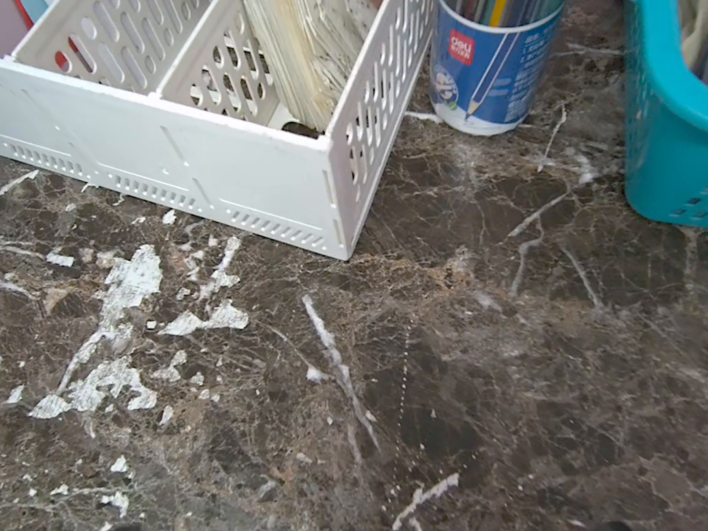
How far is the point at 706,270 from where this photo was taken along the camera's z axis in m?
0.246

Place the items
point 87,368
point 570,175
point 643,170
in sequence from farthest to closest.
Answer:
point 570,175 > point 87,368 > point 643,170

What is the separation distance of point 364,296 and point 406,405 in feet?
0.199

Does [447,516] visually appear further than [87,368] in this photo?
No

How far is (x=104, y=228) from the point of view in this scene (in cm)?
29.2

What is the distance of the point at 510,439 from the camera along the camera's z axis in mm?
218

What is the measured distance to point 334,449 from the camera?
0.733 feet

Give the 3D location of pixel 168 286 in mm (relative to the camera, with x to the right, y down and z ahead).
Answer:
(-108, 12, 270)

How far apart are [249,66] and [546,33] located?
0.541ft

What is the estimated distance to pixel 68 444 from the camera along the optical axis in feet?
0.773

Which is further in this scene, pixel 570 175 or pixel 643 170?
pixel 570 175

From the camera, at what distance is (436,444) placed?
0.220 metres

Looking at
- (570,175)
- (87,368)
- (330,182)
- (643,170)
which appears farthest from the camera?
(570,175)

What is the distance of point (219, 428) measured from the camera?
23.3cm

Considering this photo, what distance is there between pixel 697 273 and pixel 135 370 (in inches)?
12.14

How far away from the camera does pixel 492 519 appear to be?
0.204 m

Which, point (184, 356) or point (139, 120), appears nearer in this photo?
point (139, 120)

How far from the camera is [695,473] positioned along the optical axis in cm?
20.5

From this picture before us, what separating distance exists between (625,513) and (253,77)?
0.290 m

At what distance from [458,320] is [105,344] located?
7.71 inches

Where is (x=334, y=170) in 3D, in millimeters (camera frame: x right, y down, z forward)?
(-8, -37, 201)

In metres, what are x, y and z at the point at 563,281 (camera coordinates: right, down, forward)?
(0.115, 0.009, 0.250)

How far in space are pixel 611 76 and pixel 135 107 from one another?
0.289 meters
